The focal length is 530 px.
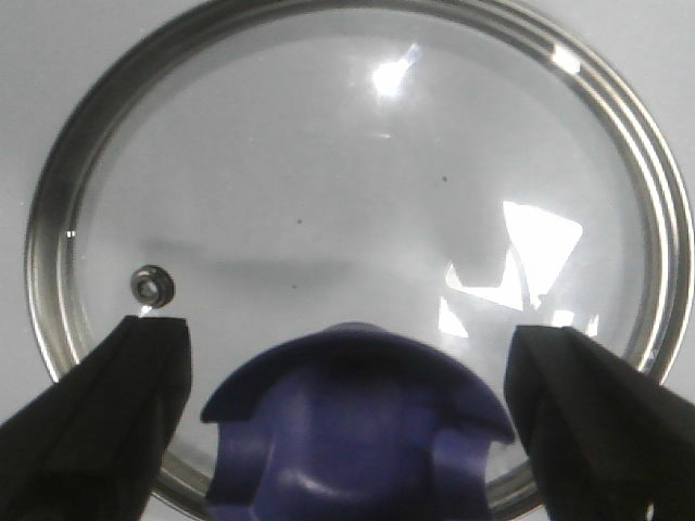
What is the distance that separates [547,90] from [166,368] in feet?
0.341

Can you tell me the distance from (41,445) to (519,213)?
0.115 meters

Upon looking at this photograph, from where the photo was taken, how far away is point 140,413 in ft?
0.259

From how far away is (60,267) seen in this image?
14.5 cm

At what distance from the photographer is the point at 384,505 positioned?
0.114 m

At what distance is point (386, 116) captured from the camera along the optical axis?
0.429ft

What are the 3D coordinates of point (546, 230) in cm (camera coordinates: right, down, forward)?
(5.3, -0.2, 14.2)

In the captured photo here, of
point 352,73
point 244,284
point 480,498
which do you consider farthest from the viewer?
point 244,284

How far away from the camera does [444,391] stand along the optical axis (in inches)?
4.00

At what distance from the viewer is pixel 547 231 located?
142 millimetres

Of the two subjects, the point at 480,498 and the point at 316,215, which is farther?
the point at 316,215

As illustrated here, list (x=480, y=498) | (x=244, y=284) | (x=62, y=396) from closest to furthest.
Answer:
(x=62, y=396), (x=480, y=498), (x=244, y=284)

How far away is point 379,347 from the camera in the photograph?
99 millimetres

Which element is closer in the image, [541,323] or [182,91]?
[182,91]

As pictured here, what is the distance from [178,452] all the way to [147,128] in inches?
4.10

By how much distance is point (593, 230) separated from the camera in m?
0.142

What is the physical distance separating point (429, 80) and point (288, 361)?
0.240ft

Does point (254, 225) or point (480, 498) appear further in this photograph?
point (254, 225)

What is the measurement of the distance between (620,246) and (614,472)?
88mm

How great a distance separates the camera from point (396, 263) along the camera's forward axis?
0.146 metres

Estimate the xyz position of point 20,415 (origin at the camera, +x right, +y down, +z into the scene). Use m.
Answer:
(-0.047, 0.025, 0.076)

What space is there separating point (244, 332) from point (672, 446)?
0.113 metres

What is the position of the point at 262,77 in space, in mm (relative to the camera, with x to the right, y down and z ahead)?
(-21, -38, 128)
